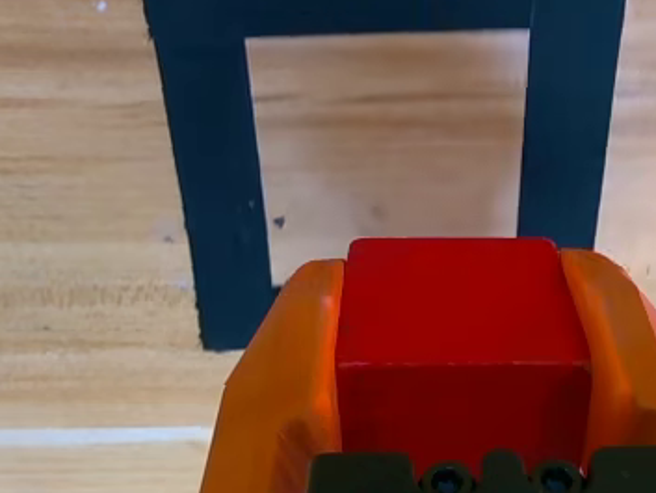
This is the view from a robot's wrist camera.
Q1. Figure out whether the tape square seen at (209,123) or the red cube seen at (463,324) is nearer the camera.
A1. red cube

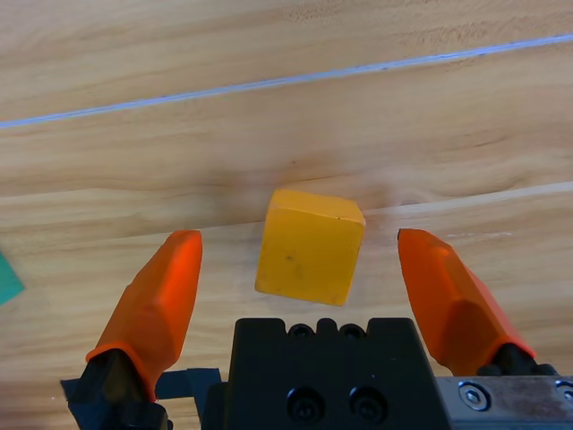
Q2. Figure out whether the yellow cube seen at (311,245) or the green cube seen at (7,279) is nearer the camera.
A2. yellow cube

